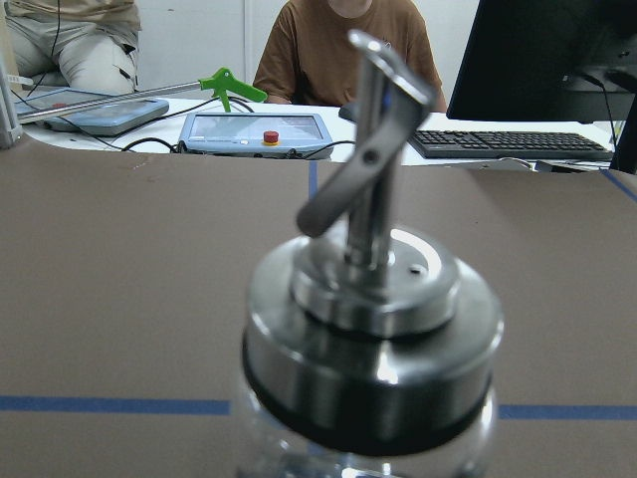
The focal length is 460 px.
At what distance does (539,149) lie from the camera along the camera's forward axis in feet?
3.220

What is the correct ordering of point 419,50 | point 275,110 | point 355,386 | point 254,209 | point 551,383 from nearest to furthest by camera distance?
point 355,386 → point 551,383 → point 254,209 → point 275,110 → point 419,50

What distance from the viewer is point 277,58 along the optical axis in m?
1.443

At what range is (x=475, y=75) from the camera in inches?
26.19

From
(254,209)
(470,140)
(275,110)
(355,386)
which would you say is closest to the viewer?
(355,386)

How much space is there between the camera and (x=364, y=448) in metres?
0.083

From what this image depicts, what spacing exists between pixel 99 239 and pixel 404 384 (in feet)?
1.301

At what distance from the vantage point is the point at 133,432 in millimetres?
248

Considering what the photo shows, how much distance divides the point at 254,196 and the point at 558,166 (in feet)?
1.890

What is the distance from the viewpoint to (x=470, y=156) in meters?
0.954

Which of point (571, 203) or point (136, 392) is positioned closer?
point (136, 392)

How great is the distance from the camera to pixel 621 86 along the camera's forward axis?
0.738 meters

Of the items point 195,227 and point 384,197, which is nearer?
point 384,197

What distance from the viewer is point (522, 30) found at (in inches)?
25.21

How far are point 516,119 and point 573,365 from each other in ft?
1.690

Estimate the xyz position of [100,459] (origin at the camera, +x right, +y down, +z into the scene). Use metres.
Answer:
(-0.111, 0.113, 0.233)

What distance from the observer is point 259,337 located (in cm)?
8.7

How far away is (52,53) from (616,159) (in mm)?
1551

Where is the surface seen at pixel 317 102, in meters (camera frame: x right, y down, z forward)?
(-0.009, -0.431, 1.465)

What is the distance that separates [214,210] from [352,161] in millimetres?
408

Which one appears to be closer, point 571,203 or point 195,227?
point 195,227

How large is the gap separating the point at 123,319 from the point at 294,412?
0.897 ft

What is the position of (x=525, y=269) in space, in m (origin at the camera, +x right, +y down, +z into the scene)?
(0.185, 0.029, 0.415)
